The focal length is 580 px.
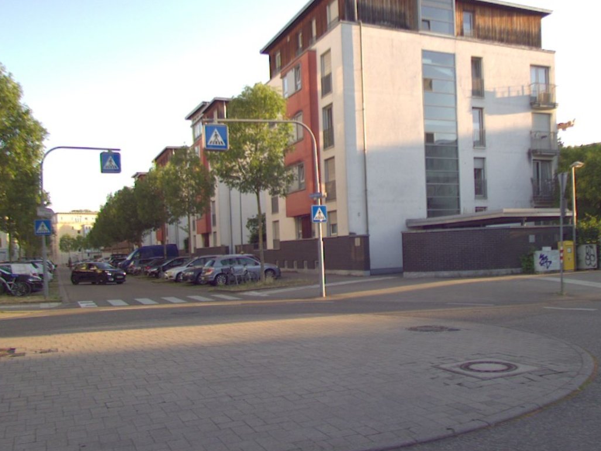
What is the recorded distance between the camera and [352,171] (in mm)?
29597

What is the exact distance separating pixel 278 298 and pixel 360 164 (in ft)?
35.2

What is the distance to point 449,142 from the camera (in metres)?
33.2

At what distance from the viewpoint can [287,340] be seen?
9567 mm

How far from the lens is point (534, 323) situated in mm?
11056

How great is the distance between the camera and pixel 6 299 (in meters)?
23.7

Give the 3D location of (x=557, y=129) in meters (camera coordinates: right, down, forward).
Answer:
(15.61, -5.64, 35.13)

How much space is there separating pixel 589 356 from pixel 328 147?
2539 centimetres

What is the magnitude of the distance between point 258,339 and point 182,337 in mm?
1504

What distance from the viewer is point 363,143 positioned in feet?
98.2

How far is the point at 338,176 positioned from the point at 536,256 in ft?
35.2

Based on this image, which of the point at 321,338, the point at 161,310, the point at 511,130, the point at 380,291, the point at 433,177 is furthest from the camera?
the point at 511,130

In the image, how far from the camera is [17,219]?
35217mm

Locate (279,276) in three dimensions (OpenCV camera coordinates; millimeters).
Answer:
(-1062, 2620, 30678)

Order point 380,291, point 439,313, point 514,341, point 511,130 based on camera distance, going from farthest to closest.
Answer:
point 511,130
point 380,291
point 439,313
point 514,341

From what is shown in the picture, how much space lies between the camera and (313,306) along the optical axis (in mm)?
17233

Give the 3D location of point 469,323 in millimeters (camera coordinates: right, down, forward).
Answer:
(3283, 1846, 11110)

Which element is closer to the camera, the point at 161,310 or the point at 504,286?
the point at 161,310

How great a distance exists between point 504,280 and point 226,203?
3443 centimetres

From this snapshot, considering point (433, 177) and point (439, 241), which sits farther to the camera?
point (433, 177)

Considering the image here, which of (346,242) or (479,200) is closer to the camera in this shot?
(346,242)

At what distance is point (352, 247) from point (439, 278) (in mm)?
6102

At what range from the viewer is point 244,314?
14.7 meters
